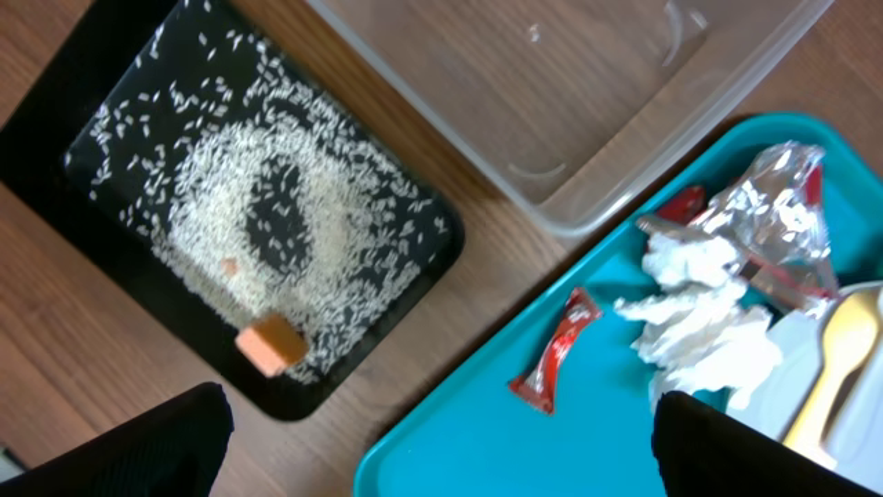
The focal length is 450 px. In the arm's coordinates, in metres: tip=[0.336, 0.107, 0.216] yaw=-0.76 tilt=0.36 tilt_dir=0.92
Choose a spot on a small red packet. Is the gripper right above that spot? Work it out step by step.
Small red packet: at (531, 387)
Going straight down, the gripper lands at: (453, 268)
Gap right in the image ≈ 0.054 m
Gap up in the image ≈ -0.080 m
Image right, in the arm's axes = (cos(yaw), sin(yaw)) = (cos(-0.76), sin(-0.76)) = (0.725, -0.689)
Image up, in the arm's axes = (-sin(yaw), cos(yaw)) = (0.689, 0.725)
Move = gap right × image right + gap up × image up = 0.054 × (0.725, -0.689) + (-0.080) × (0.689, 0.725) = (-0.016, -0.095) m
New position = tip + move = (0.336, 0.107) + (-0.016, -0.095) = (0.320, 0.012) m
Length of the move = √((-0.016)² + (-0.095)²) = 0.096 m
Lined up (within 0.02 m)? 0.096 ≥ 0.02, so no
